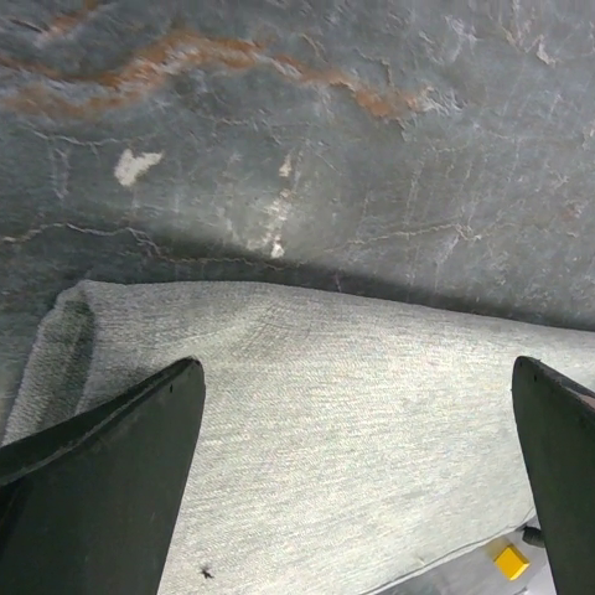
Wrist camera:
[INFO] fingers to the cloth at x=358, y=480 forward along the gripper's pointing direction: 2.1 cm
